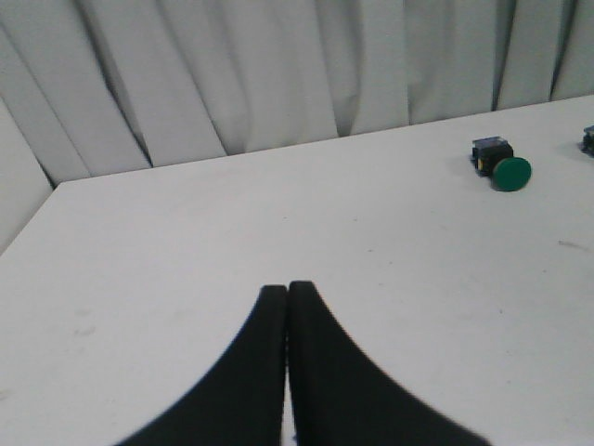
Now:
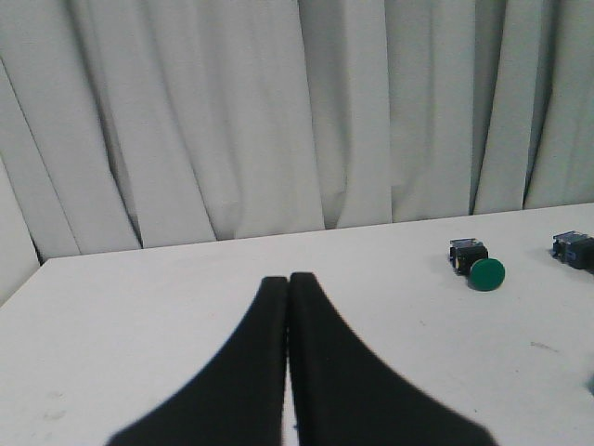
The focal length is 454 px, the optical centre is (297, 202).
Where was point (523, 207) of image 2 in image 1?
[551, 98]
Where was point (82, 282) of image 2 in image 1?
[96, 206]
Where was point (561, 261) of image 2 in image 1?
[591, 155]
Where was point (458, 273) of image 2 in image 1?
[480, 175]
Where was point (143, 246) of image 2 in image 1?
[152, 165]
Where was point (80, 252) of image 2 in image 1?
[90, 174]
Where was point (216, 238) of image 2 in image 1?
[226, 152]
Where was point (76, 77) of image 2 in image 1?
out of view
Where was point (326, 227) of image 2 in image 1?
[339, 133]
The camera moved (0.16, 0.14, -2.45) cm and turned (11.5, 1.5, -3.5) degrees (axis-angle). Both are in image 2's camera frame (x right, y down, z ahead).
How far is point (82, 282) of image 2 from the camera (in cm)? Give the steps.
Match in image 1: (96, 206)
Lens distortion: small
Without the rotation = (96, 206) rotated by (-11.5, -1.5, 3.5) degrees = (75, 286)
Shift in x = 75 - 82 = -7 px, too small to triangulate
Depth by eye: about 62.2 cm
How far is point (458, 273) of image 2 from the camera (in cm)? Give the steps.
Match in image 1: (480, 175)
Lens distortion: small
Without the rotation = (480, 175) rotated by (-11.5, -1.5, 3.5) degrees = (467, 277)
Shift in x = 467 - 458 = 9 px, too small to triangulate
Depth by eye: about 54.7 cm
